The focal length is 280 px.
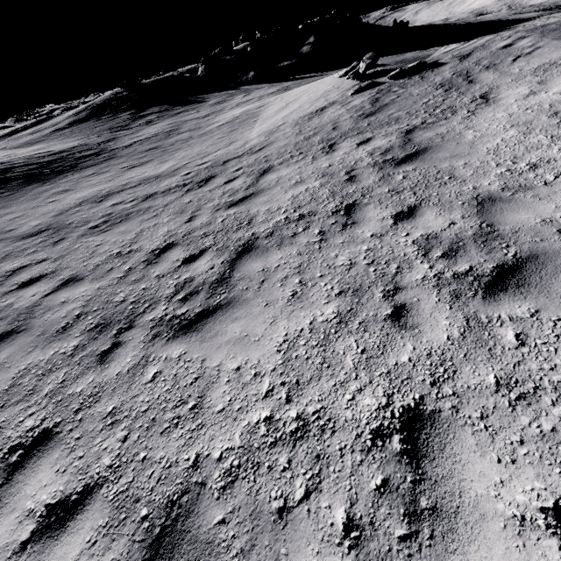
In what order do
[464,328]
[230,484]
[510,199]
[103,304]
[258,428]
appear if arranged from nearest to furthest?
1. [230,484]
2. [258,428]
3. [464,328]
4. [510,199]
5. [103,304]

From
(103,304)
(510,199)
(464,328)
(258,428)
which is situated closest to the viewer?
(258,428)

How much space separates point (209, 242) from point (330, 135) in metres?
5.92

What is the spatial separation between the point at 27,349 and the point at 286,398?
462 cm

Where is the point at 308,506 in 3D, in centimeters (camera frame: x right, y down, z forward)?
(22, 176, 219)

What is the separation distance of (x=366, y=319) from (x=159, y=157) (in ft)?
45.1

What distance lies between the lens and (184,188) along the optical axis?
9.34 metres

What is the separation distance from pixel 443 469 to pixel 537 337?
1639 mm

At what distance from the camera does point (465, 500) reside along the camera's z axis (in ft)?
6.51

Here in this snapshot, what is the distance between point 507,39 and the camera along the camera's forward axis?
9.38 meters

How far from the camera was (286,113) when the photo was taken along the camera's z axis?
13.2 metres

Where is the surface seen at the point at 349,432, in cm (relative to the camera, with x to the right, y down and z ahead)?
(62, 136, 251)

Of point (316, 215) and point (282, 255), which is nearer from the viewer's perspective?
point (282, 255)

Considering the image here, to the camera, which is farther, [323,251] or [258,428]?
[323,251]

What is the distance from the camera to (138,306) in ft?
16.2

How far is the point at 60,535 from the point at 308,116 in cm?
1319

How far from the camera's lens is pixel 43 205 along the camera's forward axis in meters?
10.8

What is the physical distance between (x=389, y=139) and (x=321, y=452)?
25.4 ft

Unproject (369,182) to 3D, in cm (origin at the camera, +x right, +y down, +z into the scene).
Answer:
(192, -211, 606)

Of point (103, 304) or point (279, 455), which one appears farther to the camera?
point (103, 304)

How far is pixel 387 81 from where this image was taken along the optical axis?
11.2 metres

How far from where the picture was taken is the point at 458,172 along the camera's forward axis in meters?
5.43

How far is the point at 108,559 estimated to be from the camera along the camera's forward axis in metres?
2.25
